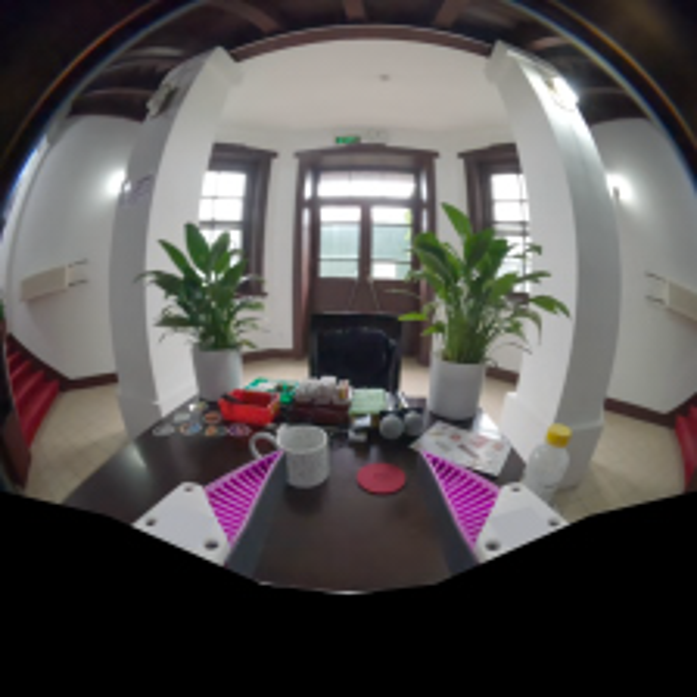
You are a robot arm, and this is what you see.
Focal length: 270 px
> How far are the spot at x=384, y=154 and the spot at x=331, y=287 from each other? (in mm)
I get 2055 millimetres.
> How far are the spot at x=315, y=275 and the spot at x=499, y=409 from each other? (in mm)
I get 2912 millimetres.
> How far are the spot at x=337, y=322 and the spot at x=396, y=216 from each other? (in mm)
I get 2871 millimetres.
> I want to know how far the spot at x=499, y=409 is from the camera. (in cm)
Around 227.0 centimetres.
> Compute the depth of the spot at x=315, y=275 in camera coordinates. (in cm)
Its depth is about 376.6 centimetres.
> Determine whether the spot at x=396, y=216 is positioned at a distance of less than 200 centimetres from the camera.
nope
